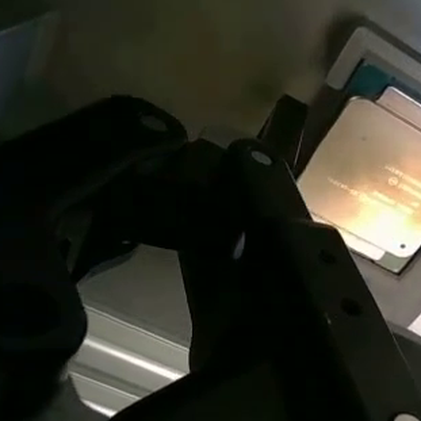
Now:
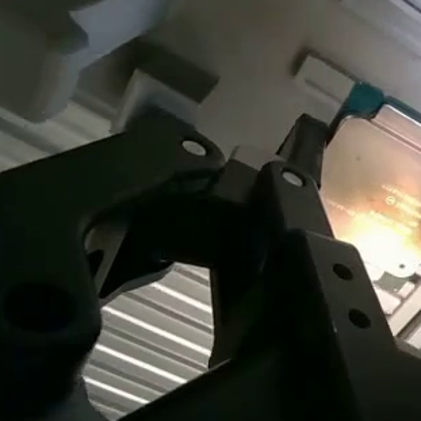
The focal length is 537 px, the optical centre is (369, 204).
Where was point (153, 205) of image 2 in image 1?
on the gripper
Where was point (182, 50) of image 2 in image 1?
hidden
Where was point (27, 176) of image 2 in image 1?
on the gripper
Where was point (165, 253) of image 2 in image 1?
on the gripper
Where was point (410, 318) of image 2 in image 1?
out of view
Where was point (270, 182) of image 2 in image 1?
on the gripper
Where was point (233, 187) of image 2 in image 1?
on the gripper
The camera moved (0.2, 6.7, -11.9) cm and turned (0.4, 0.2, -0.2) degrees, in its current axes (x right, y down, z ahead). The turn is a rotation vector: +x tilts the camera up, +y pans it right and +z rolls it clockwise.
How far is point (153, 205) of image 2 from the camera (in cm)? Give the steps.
In image 1: it moves with the camera, so can't triangulate
Estimated depth ≈ 9.2 cm
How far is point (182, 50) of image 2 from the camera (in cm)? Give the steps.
In image 1: hidden, so can't triangulate
Estimated depth ≈ 27.9 cm
